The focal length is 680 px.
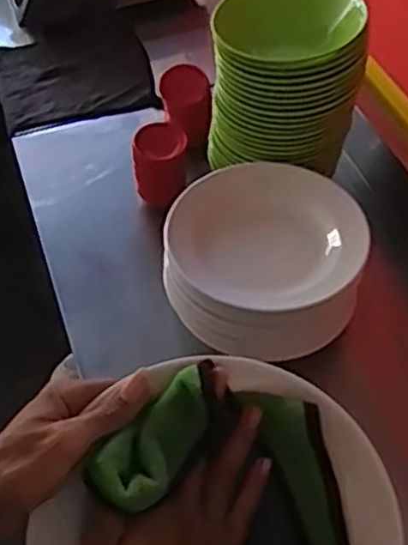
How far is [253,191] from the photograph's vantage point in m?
0.842

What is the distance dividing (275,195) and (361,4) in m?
0.232

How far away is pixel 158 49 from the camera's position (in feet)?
4.337

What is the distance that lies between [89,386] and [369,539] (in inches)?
7.58

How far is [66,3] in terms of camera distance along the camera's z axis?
4.200 ft

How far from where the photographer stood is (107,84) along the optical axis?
118.7cm

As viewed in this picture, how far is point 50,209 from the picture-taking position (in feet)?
3.373

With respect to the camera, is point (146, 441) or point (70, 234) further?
point (70, 234)

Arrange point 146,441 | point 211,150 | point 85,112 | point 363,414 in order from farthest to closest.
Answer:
point 85,112 > point 211,150 > point 363,414 > point 146,441

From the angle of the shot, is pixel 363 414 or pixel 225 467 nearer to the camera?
pixel 225 467

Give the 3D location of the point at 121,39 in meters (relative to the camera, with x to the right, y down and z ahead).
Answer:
(-0.152, -0.420, 1.247)

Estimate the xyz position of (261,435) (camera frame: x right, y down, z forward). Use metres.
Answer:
(0.035, 0.103, 0.432)

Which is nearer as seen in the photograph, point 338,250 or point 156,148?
point 338,250

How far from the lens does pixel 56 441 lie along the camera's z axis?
1.247 ft

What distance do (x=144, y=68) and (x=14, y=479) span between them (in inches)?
37.36

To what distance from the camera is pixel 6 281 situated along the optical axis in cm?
203.0

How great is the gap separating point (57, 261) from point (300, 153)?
14.52 inches

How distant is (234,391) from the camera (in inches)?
16.93

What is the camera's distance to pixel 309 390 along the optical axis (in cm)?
42.4

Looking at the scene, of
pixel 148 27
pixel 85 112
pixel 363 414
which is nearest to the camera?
pixel 363 414

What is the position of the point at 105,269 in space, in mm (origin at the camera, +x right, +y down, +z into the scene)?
(-139, -3, 953)

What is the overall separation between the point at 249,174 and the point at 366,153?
1.399 feet

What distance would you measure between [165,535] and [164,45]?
3.612 ft
